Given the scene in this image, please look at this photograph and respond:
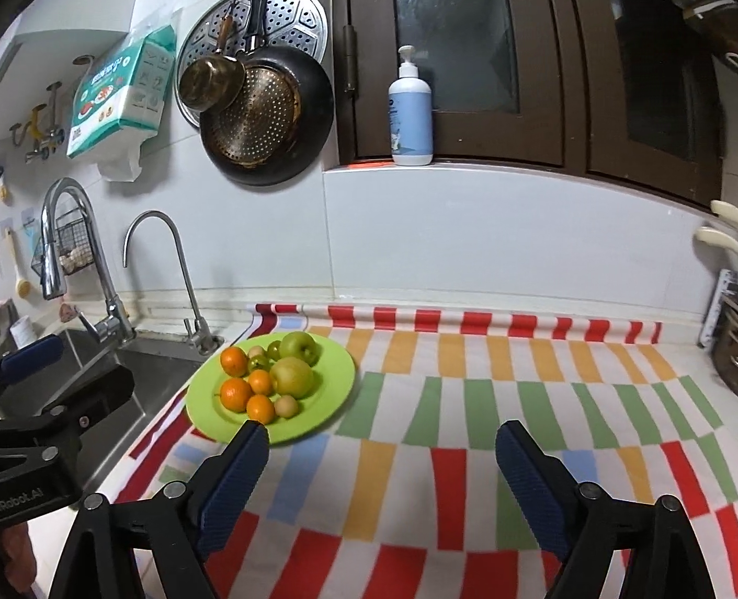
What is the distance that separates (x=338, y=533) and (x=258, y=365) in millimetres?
247

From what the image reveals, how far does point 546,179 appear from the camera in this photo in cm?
38.1

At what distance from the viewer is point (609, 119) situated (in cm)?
35.9

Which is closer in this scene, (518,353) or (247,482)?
(247,482)

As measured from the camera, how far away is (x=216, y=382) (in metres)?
0.388

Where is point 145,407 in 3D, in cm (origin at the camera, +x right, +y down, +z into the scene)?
(-33.7, 15.0, 37.8)

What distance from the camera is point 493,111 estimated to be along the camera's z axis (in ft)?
1.385

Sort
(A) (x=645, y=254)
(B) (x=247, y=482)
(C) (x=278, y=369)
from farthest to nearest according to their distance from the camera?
1. (A) (x=645, y=254)
2. (C) (x=278, y=369)
3. (B) (x=247, y=482)

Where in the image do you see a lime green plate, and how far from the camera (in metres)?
(325, 396), 0.353 metres

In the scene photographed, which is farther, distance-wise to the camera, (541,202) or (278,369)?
(541,202)

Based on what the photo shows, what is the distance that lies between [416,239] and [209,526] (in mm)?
443

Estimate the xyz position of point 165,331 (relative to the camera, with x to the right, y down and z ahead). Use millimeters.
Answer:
(-427, 55, 577)

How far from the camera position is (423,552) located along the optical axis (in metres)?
0.188

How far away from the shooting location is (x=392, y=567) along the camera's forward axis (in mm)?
178

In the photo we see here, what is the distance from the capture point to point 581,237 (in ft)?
1.311

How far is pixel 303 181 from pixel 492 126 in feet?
1.002

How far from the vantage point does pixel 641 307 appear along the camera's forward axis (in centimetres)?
40.9

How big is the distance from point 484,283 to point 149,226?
2.156ft
